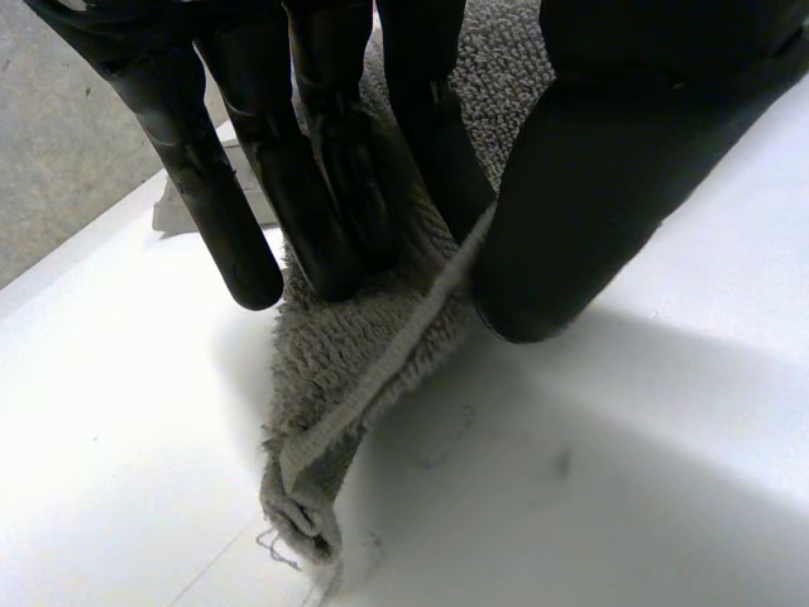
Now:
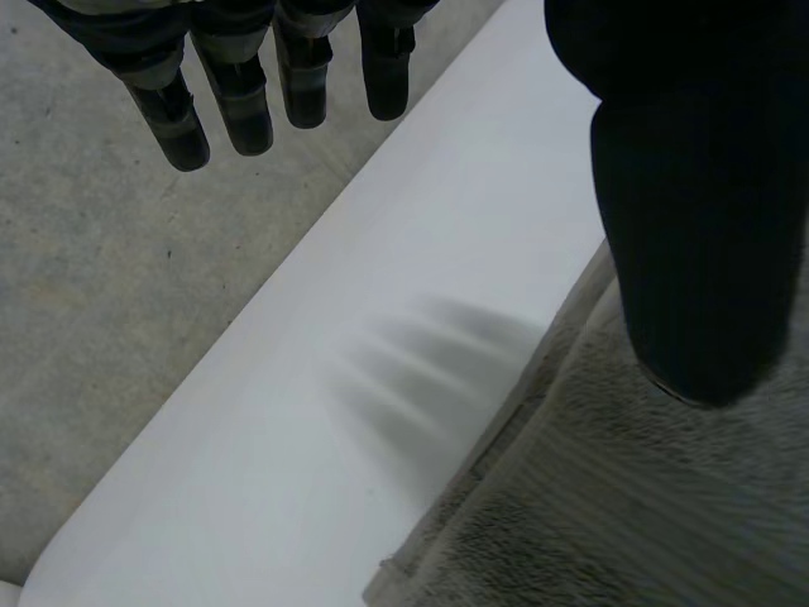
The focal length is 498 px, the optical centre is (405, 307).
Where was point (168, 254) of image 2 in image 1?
[87, 92]
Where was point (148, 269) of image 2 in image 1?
[61, 101]
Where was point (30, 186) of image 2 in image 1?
out of view
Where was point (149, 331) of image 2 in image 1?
[53, 167]
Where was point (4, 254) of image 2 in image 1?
out of view
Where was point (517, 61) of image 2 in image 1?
out of view
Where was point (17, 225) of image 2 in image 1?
out of view
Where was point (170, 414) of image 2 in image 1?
[61, 252]
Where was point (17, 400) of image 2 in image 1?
out of view
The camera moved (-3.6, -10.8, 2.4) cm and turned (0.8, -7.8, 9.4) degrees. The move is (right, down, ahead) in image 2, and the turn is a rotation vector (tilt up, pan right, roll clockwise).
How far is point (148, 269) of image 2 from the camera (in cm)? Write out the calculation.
Match in image 1: (61, 101)
Lens distortion: small
Corrected for the turn = (61, 101) rotated by (-0.8, 7.8, -9.4) degrees = (129, 174)
Parallax in y = 174 - 269 = -95 px
Pixels from centre = 174 - 307 = -133 px
Depth = (focal length * move down - pixels from centre * move ahead) / parallax = (498 * (-10.8) - (-133) * 2.4) / (-95) = (-5378.4 - (-319.2)) / (-95) = -5059.2 / (-95) = 53.3 cm
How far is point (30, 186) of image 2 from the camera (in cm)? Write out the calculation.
Match in image 1: out of view, so can't triangulate
Estimated depth ≈ 46.0 cm
